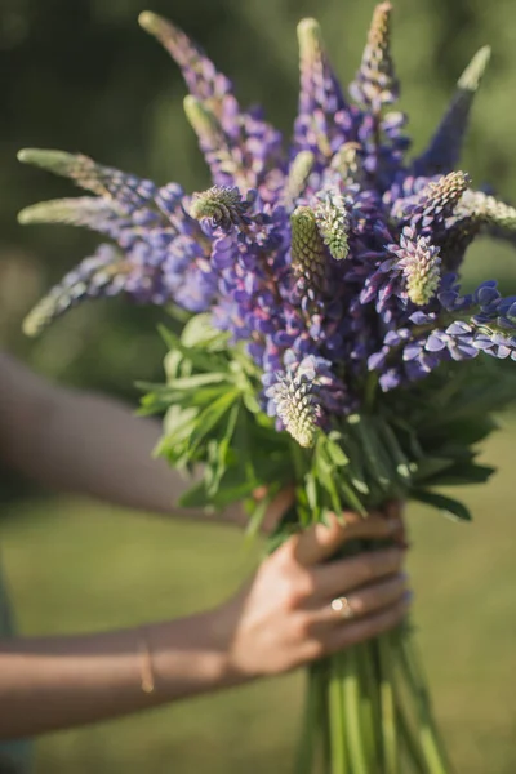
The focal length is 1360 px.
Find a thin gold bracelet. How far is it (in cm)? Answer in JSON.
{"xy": [146, 666], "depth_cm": 105.2}
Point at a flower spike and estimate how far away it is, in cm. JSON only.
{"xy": [316, 94], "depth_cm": 100.5}
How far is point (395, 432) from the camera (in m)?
1.037
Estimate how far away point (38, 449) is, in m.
1.353
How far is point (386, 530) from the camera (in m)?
1.073
